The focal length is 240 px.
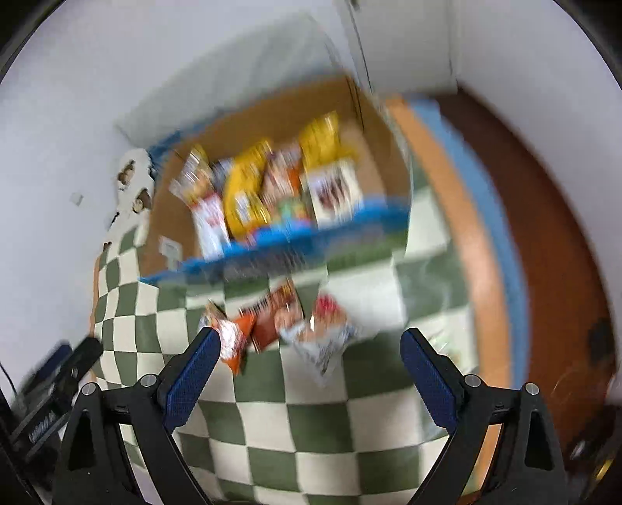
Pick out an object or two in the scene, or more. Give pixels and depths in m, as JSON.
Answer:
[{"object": "cardboard box", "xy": [183, 194], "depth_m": 0.367}, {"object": "checkered cloth", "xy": [296, 427], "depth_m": 0.253}]

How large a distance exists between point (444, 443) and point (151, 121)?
2.02m

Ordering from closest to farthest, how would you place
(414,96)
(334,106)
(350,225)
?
(350,225)
(334,106)
(414,96)

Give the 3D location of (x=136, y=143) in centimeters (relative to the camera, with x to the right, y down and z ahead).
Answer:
(-130.4, -90.2, 128.8)

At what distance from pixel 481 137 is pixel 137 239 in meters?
1.83

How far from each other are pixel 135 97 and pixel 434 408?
6.311 feet

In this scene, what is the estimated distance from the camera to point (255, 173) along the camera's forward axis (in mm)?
333

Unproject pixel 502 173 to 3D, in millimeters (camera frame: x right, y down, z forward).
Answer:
(1138, -526, 1003)

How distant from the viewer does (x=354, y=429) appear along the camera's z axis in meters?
0.23

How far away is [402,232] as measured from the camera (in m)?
0.22

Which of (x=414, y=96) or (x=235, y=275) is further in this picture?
(x=414, y=96)

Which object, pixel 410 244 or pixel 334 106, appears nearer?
pixel 410 244

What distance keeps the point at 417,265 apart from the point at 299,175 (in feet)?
0.66

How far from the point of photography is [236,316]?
315 mm

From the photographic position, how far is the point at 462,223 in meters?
0.24

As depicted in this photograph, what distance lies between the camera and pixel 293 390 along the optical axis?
0.875 feet

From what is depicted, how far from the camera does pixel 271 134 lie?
355mm

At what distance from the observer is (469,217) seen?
237 millimetres
